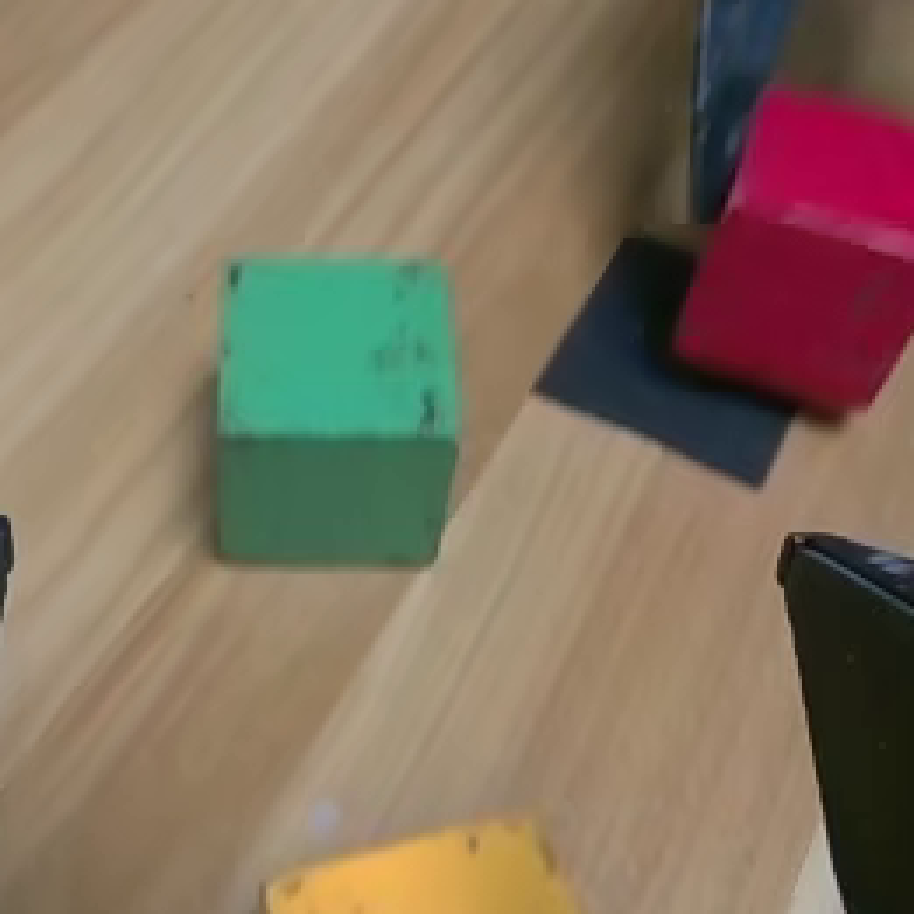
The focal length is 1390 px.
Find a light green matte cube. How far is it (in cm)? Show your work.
Pixel: (334, 400)
Edge pixels: (339, 260), (339, 562)
Apparent size = 562 - 260 = 302 px
Real size ≈ 5.2 cm
Distance from the camera = focal length * real size / apparent size = 1390 * 5.2 / 302 = 23.9 cm
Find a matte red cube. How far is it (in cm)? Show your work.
Pixel: (835, 250)
Edge pixels: (778, 394), (880, 114)
Apparent size = sqrt((880 - 778)^2 + (394 - 114)^2) = 298 px
Real size ≈ 5.4 cm
Distance from the camera = focal length * real size / apparent size = 1390 * 5.4 / 298 = 25.2 cm
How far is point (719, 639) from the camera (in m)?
0.242
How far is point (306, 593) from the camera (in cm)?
24.5
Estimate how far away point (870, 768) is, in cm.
10.5
